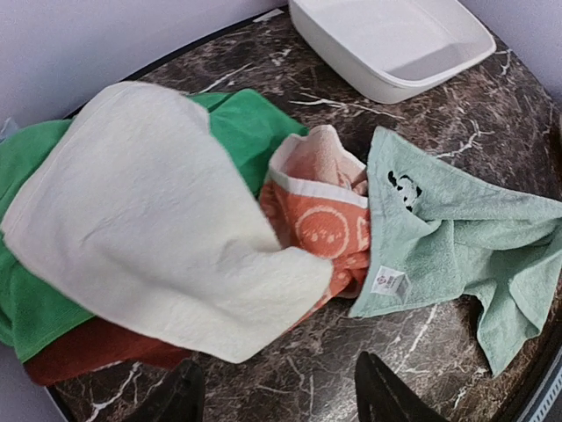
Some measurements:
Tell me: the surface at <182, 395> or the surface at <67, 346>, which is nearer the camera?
The surface at <182, 395>.

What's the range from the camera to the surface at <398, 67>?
42.5 cm.

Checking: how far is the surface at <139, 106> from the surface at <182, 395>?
19.0 cm.

